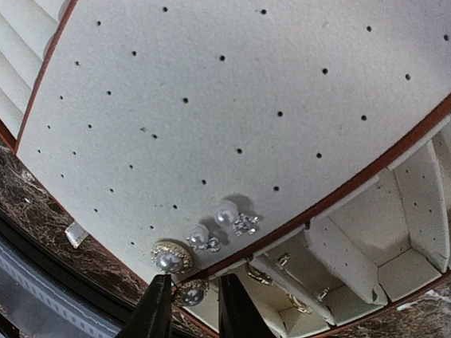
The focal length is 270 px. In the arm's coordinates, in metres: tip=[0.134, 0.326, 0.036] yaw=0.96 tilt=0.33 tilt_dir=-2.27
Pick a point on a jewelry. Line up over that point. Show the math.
Jewelry: pixel (172, 258)
Where the gripper would land: (196, 282)
Offset right in the image ≈ -0.007 m
Offset up in the image ≈ 0.016 m
Image right, in the arm's axes = (cos(yaw), sin(yaw)) = (cos(0.96), sin(0.96)) = (0.574, 0.819)
Image up, in the arm's axes = (-sin(yaw), cos(yaw)) = (-0.819, 0.574)
Move = offset right × image right + offset up × image up = -0.007 × (0.574, 0.819) + 0.016 × (-0.819, 0.574) = (-0.017, 0.003) m
New position = tip + move = (0.134, 0.326) + (-0.017, 0.003) = (0.117, 0.329) m
Length of the move = √((-0.017)² + 0.003²) = 0.017 m
Already lined up (within 0.02 m)? 0.017 < 0.02, so yes
